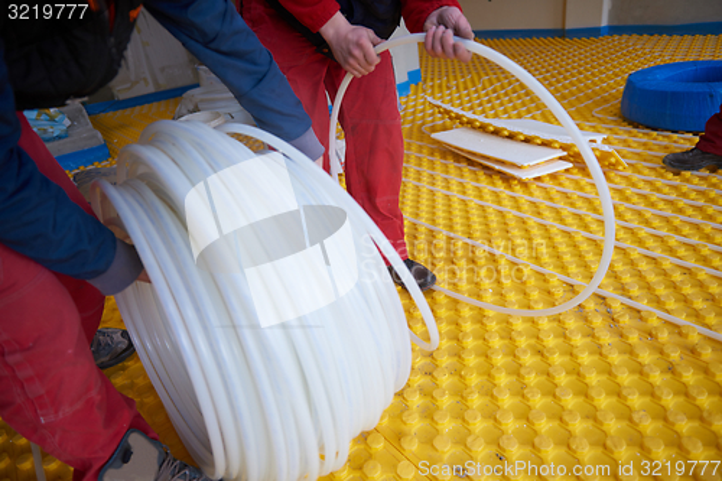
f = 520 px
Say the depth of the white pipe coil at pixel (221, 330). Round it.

About 0.9 m.

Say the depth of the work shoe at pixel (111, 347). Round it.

About 1.3 m.

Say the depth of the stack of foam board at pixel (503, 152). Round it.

About 2.1 m.

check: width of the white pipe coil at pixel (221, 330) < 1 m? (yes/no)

Yes.

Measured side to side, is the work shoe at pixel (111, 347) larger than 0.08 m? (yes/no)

Yes.

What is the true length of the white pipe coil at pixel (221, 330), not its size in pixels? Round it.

About 0.7 m.

